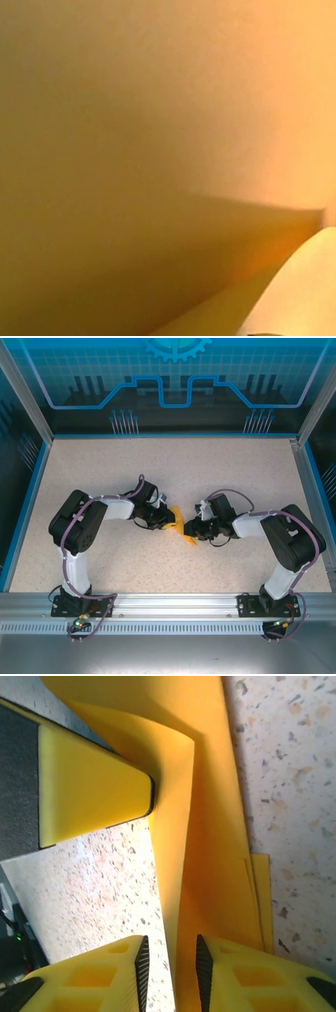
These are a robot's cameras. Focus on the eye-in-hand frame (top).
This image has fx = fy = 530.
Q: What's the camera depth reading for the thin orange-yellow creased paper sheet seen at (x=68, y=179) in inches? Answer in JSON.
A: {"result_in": 2.3}
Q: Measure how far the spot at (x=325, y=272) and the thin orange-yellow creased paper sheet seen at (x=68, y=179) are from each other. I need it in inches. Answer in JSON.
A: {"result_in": 2.7}
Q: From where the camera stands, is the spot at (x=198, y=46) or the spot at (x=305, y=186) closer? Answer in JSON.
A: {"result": "spot at (x=198, y=46)"}
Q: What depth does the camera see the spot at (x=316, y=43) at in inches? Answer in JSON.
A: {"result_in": 3.1}
